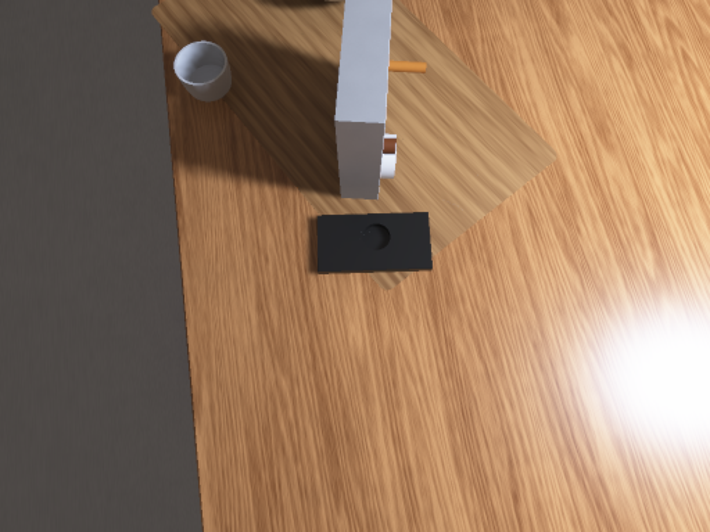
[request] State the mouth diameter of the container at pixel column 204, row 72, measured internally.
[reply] 4.5 centimeters
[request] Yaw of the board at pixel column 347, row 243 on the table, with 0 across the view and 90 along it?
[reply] 2°
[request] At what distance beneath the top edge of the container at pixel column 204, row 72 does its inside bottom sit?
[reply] 2.6 centimeters
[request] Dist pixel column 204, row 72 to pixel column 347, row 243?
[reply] 23.2 centimeters
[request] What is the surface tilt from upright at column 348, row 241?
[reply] 90°
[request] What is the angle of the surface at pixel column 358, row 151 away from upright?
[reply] 0°
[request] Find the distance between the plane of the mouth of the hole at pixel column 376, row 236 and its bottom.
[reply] 0.6 centimeters
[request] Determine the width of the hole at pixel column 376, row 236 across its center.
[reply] 2.5 centimeters
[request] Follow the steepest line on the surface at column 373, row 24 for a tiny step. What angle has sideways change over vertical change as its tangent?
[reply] 90°
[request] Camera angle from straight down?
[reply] 17°
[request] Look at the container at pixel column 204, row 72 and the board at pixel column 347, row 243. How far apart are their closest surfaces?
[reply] 15.9 centimeters
